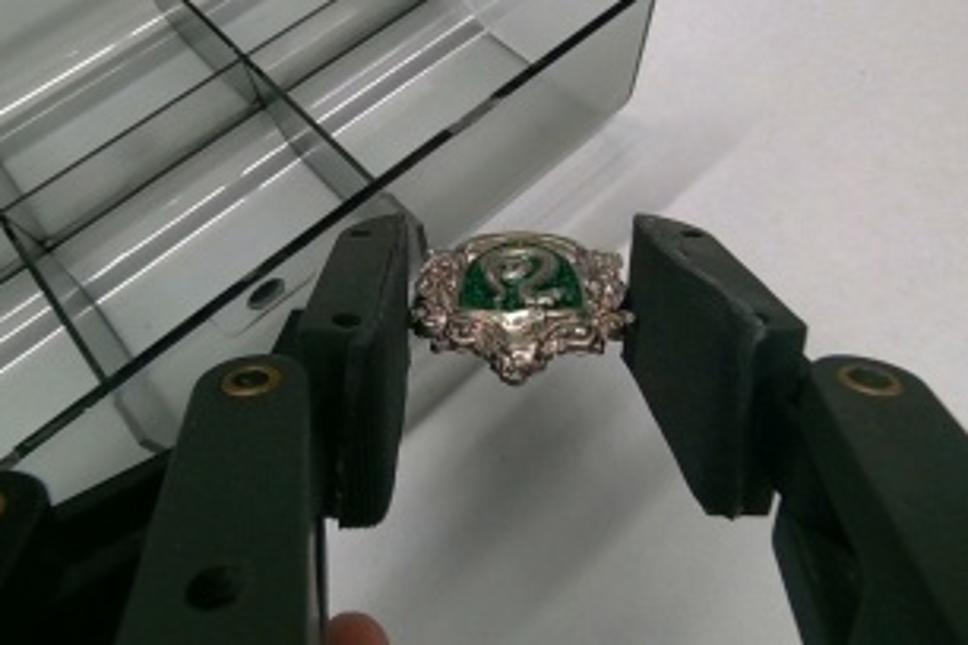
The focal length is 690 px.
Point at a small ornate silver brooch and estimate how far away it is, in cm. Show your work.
Location: (523, 305)
Opposite edges: (412, 308), (624, 308)
Size in the image = 624 - 412 = 212 px
Physical size ≈ 3.0 cm
Depth = focal length · physical size / size in the image = 690 · 3.0 / 212 = 9.8 cm
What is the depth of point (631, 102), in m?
0.168
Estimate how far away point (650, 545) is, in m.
0.121
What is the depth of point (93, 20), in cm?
19.0
